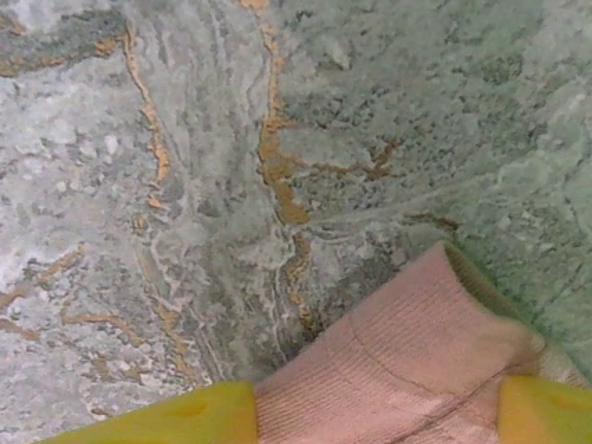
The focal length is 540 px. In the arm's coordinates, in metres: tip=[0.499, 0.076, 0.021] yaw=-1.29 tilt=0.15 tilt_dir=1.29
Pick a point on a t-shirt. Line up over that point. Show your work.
T-shirt: at (386, 422)
Where the gripper would land: (378, 404)
Gap right in the picture: about 0.001 m
Gap up in the picture: about -0.005 m
Picture right, in the arm's axes = (cos(yaw), sin(yaw)) = (cos(-1.29), sin(-1.29)) = (0.277, -0.961)
Picture up, in the arm's axes = (-sin(yaw), cos(yaw)) = (0.961, 0.277)
Move = gap right * picture right + gap up * picture up = 0.001 * (0.277, -0.961) + (-0.005) * (0.961, 0.277) = (-0.005, -0.002) m
Goal = tip + move = (0.499, 0.076) + (-0.005, -0.002) = (0.494, 0.074) m
Length of the move = sqrt((-0.005)^2 + (-0.002)^2) = 0.005 m
Lined up before moving (within 0.02 m)? 0.005 < 0.02, so yes
